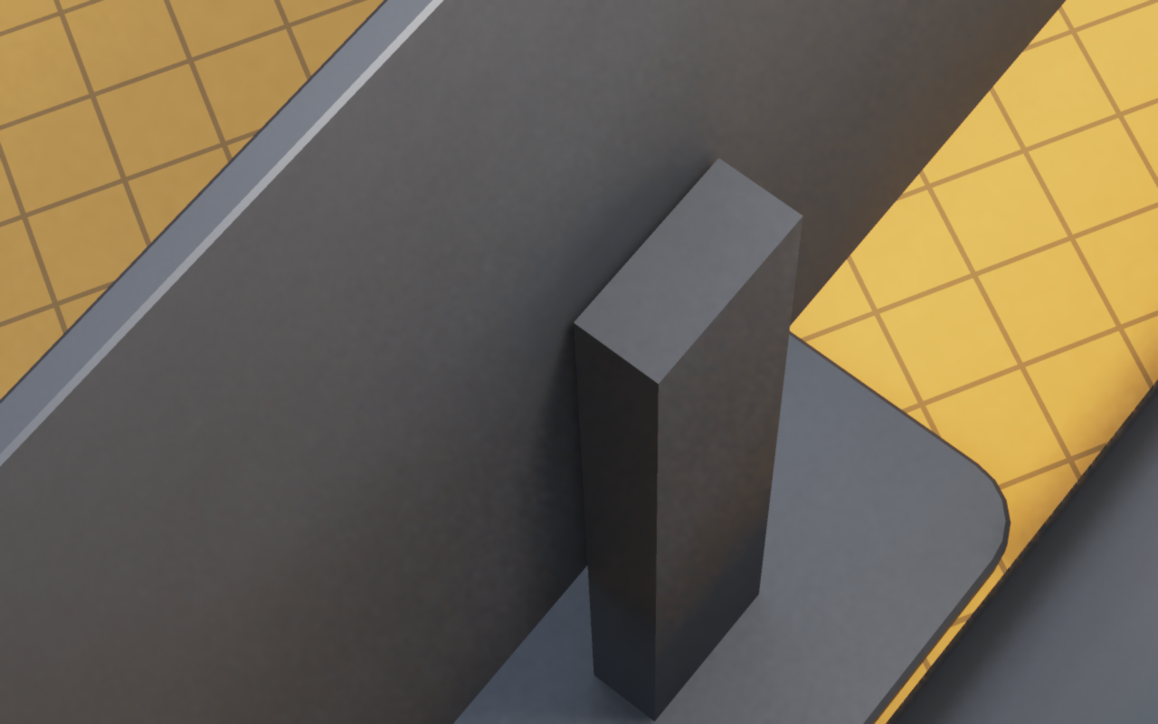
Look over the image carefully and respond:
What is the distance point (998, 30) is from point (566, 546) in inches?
8.07

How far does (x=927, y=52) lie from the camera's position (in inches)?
29.73

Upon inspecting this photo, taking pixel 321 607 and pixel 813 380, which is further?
pixel 813 380

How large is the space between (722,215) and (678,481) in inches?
3.40

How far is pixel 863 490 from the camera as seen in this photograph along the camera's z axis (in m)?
0.898

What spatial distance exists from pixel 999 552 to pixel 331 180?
0.468 metres

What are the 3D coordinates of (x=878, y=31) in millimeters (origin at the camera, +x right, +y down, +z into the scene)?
(77, -85, 700)

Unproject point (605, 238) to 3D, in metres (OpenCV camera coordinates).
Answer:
(0.006, -0.028, 0.615)

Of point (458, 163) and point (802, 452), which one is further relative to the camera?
point (802, 452)

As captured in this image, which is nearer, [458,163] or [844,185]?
[458,163]

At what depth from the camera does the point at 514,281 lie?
580 millimetres

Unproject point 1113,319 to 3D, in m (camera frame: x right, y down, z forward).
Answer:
(0.184, -0.014, 0.933)

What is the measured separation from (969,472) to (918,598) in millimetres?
48

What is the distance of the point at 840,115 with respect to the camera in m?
0.719

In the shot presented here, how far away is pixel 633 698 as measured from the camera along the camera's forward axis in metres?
0.863

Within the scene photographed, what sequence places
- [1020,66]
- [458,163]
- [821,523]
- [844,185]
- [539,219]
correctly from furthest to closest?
[1020,66]
[821,523]
[844,185]
[539,219]
[458,163]

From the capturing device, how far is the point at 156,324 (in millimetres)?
445

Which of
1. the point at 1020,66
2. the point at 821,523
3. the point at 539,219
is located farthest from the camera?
the point at 1020,66

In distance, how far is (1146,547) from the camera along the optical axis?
0.409 metres

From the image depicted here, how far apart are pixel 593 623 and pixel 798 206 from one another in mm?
160

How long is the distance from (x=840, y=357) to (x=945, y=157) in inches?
3.43

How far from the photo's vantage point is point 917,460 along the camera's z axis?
90.3 cm

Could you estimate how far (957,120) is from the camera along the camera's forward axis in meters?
0.836
